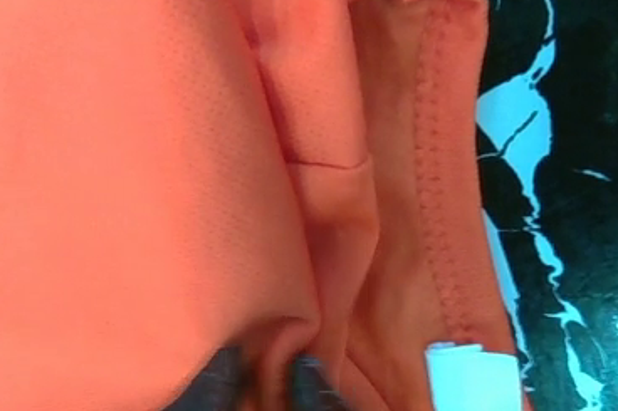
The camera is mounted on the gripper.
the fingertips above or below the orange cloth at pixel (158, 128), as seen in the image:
Below
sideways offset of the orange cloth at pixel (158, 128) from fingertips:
Left by 1.9 cm
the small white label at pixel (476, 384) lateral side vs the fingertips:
Right
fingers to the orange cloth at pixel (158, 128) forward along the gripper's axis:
1.8 cm
